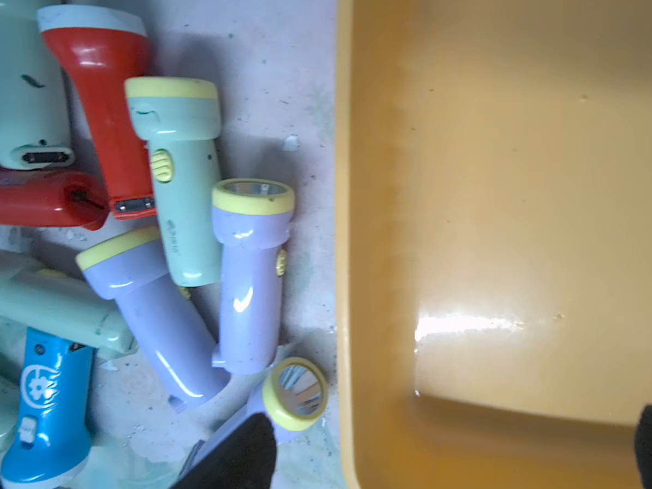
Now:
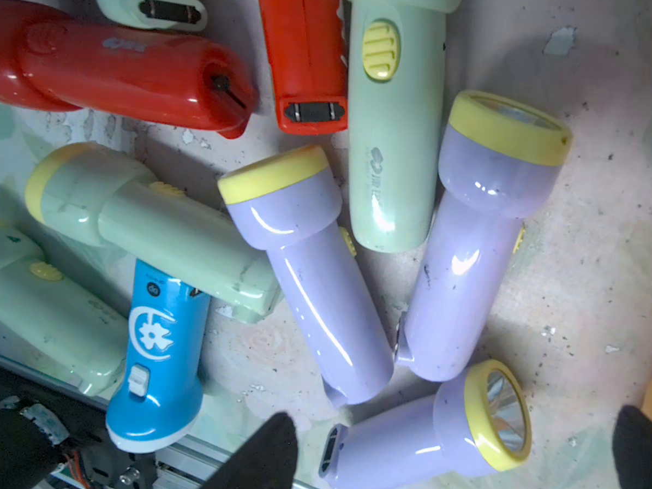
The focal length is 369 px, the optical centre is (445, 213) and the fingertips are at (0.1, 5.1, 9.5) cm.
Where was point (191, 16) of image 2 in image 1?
[61, 158]
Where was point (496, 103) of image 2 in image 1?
[249, 184]
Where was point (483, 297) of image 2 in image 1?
[264, 306]
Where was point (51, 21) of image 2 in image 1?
out of view
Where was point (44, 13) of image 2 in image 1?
out of view
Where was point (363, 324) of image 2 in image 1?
[196, 346]
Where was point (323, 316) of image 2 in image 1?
[158, 340]
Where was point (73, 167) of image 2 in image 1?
out of view
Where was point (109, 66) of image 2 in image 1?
[2, 196]
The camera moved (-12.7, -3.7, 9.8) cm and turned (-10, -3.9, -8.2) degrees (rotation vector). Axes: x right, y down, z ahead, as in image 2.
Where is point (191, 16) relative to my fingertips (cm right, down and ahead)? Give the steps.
Same point in image 1: (61, 158)
Lens distortion: small
Corrected for the turn = (61, 158) rotated by (10, 3.9, 8.2) degrees = (107, 43)
Parallax in x = 107 - 191 = -84 px
Pixels from centre = 107 - 445 = -338 px
Depth = (focal length * move right - pixels from centre * move ahead) / parallax = (369 * (-12.7) - (-338) * 9.8) / (-84) = (-4686.3 - (-3312.4)) / (-84) = -1373.9 / (-84) = 16.4 cm
Right of the camera ≈ -11.3 cm
Down from the camera ≈ -8.2 cm
From the fingertips = (right, down, depth) - fingertips = (-11.3, -8.2, 16.4) - (0.1, 5.1, 9.5) = (-11.4, -13.3, 6.9) cm
Would closing now pinch that exact spot? no
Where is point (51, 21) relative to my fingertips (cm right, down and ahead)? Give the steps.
Same point in image 1: out of view, so can't triangulate
Depth by eye ≈ 16.0 cm
Right of the camera ≈ -17.1 cm
Down from the camera ≈ -7.8 cm
From the fingertips = (right, down, depth) - fingertips = (-17.1, -7.8, 16.0) - (0.1, 5.1, 9.5) = (-17.2, -12.9, 6.5) cm
Would closing now pinch that exact spot? no
